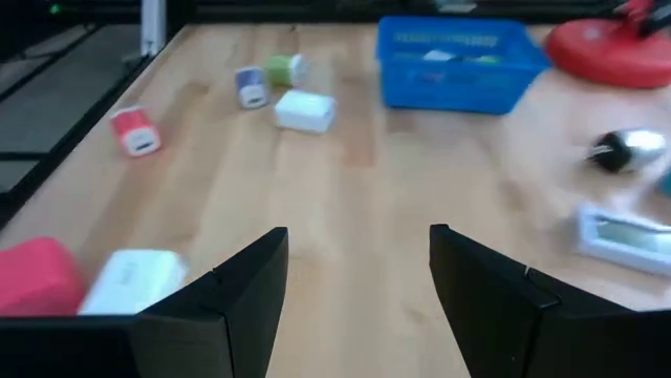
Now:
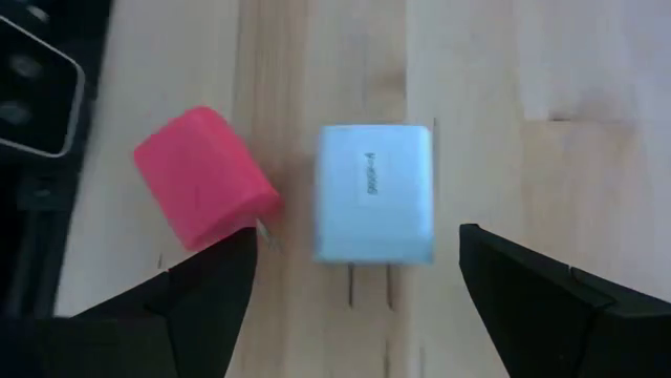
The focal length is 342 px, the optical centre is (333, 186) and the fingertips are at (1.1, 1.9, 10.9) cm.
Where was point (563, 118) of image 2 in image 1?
[295, 257]
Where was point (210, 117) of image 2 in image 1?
[51, 243]
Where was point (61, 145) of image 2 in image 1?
out of view
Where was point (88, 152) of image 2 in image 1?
out of view
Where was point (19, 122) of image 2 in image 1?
out of view
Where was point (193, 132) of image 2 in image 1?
[32, 250]
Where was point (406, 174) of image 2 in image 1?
[148, 275]
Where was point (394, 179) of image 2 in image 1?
[140, 277]
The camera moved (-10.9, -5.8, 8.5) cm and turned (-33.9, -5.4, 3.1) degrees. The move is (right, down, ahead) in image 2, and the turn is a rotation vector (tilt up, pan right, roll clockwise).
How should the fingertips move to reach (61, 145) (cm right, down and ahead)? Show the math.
Same point in image 1: out of view, so can't triangulate
Depth by eye ~ 13.2 cm
Right of the camera ~ -10.7 cm
Down from the camera ~ -1.6 cm
Offset = (right, down, depth) - fingertips = (-10.7, -1.6, 13.2) - (1.1, 1.9, 10.9) = (-11.8, -3.5, 2.3) cm
Would the fingertips close on that exact spot? no
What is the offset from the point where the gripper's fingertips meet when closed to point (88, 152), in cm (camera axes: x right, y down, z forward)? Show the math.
Same point in image 1: out of view, so can't triangulate
Depth by eye ~ 15.2 cm
Right of the camera = (x - centre x) * depth / focal length = (88 - 333) * 15.2 / 342 = -10.9 cm
Down from the camera = (y - centre y) * depth / focal length = (152 - 186) * 15.2 / 342 = -1.5 cm
Offset = (right, down, depth) - fingertips = (-10.9, -1.5, 15.2) - (1.1, 1.9, 10.9) = (-12.0, -3.4, 4.3) cm
Would the fingertips close on that exact spot? no
